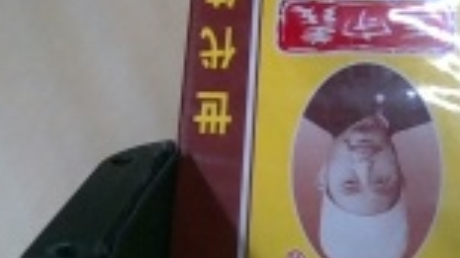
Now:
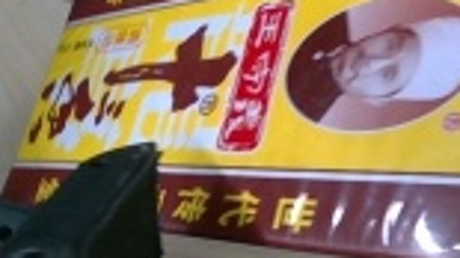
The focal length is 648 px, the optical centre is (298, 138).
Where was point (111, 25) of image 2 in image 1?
moved
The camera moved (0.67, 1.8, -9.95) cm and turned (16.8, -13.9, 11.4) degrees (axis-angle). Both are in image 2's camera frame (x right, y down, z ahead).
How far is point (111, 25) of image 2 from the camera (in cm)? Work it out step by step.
Match in image 1: it moved, so can't triangulate
Depth by eye ≈ 14.6 cm
